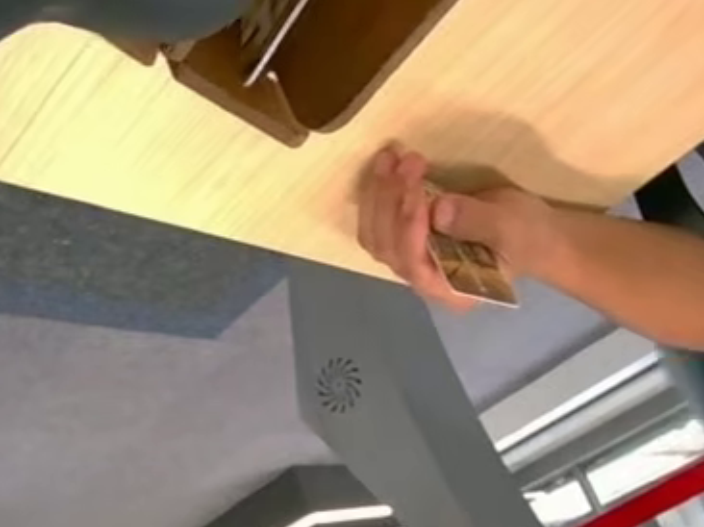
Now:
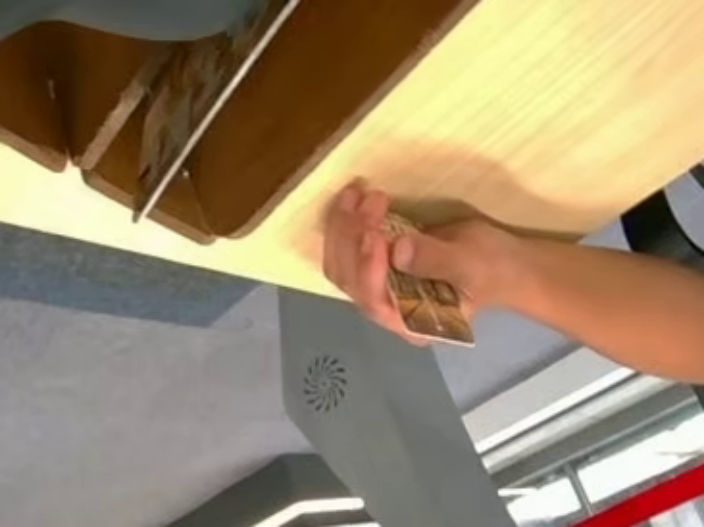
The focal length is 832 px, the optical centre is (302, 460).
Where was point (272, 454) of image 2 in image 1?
[282, 467]
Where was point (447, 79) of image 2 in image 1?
[484, 32]
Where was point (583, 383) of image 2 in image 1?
[588, 385]
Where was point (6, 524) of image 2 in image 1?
out of view
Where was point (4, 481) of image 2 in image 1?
[16, 502]
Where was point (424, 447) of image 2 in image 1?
[441, 443]
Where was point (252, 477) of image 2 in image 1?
[262, 492]
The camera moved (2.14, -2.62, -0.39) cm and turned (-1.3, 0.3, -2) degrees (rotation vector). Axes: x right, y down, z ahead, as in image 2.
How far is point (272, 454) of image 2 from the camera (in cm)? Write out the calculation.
Same point in image 1: (282, 467)
Lens distortion: small
Without the rotation = (282, 467) rotated by (1.3, -0.3, 2) degrees = (278, 447)
Disparity in y = 447 - 454 = -7 px, too small to triangulate
Depth ≈ 346.6 cm
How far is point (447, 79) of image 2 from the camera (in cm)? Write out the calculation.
Same point in image 1: (484, 32)
Lens distortion: small
Without the rotation = (484, 32) rotated by (1.3, -0.3, 2) degrees = (497, 15)
Disparity in y = 15 - 79 = -64 px
Pixels from centre = 15 - 460 = -445 px
Depth = (focal length · move down - pixels from centre · move ahead) / disparity = (832 · (-2.62) - (-445) · (-0.39)) / (-64) = (-2179.84 - 173.55) / (-64) = -2353.39 / (-64) = 36.8 cm
